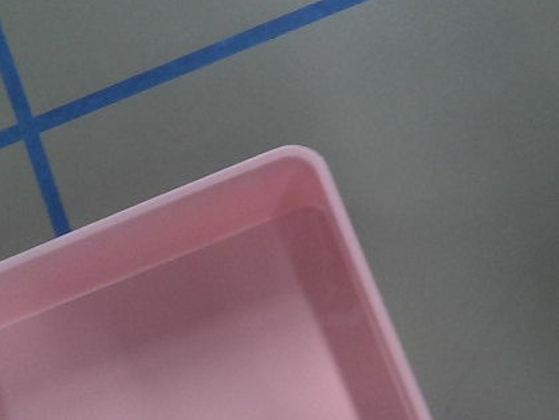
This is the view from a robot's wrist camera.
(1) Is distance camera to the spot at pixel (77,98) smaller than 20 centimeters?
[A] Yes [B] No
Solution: [B] No
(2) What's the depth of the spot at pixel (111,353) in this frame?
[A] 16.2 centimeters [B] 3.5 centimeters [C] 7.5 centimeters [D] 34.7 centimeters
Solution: [D] 34.7 centimeters
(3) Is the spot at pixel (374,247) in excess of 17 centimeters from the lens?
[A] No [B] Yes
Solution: [B] Yes
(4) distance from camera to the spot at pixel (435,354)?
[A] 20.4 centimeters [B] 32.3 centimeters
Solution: [B] 32.3 centimeters
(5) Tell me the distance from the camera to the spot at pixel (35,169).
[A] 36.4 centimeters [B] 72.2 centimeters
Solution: [A] 36.4 centimeters
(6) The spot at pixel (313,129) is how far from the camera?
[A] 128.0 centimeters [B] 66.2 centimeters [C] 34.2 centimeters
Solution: [C] 34.2 centimeters
